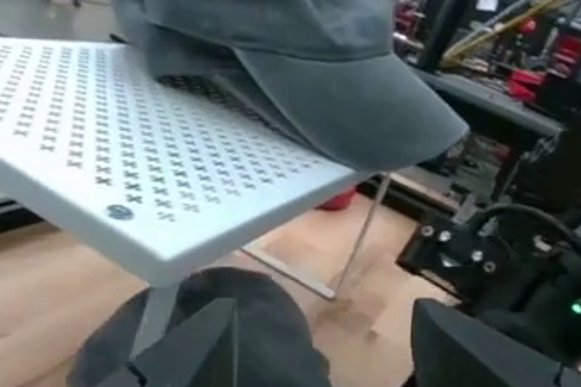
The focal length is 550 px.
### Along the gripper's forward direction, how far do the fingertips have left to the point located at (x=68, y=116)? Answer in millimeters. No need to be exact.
150

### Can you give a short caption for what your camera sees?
Grey cap on a small white table

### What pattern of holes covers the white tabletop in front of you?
Rows of small X shapes

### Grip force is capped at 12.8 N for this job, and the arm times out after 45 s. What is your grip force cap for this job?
12.8 N

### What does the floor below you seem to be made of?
It looks like light-coloured wood or wood-effect planks.

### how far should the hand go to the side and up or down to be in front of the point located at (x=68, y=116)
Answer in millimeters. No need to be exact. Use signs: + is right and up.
-104, +16

